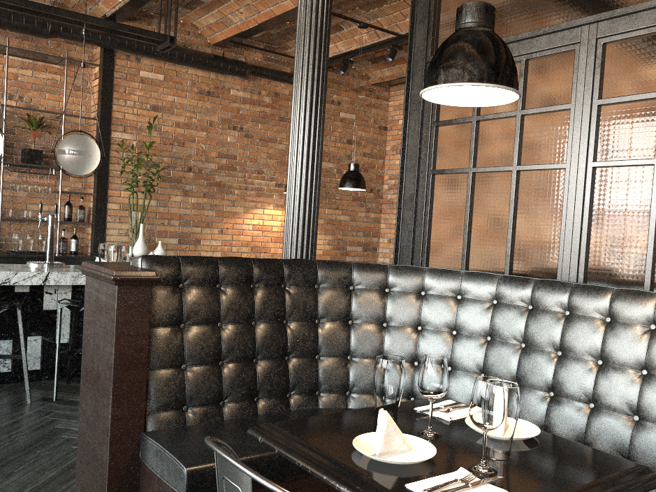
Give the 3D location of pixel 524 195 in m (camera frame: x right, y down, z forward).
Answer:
(1.06, -0.27, 3.37)

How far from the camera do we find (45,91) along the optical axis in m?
6.78

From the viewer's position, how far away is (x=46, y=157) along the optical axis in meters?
6.83

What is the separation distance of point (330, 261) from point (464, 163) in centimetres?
114

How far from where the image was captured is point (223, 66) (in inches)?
288

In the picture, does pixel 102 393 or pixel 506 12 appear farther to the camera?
pixel 506 12

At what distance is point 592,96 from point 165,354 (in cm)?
235

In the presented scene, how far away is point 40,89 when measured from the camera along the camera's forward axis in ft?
22.1

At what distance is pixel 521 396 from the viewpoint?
8.84 feet

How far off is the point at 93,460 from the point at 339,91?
6926mm

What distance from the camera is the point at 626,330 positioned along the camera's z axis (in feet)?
7.90

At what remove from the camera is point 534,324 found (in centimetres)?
273

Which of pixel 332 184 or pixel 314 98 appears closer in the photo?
pixel 314 98

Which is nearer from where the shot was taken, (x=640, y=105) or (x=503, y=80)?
(x=503, y=80)

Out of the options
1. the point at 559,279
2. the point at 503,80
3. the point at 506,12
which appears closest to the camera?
the point at 503,80

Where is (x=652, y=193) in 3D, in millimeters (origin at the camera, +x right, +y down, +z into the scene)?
(1464, -237, 2806)

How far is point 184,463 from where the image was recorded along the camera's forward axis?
217cm

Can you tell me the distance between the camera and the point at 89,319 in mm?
2683

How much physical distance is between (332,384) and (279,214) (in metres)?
5.34

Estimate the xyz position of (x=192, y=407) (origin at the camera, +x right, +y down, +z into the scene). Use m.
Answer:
(-0.58, 0.69, 2.65)

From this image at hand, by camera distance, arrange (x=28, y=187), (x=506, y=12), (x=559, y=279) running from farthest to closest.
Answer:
1. (x=28, y=187)
2. (x=506, y=12)
3. (x=559, y=279)

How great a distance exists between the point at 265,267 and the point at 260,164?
5194 mm

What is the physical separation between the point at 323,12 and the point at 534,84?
125cm
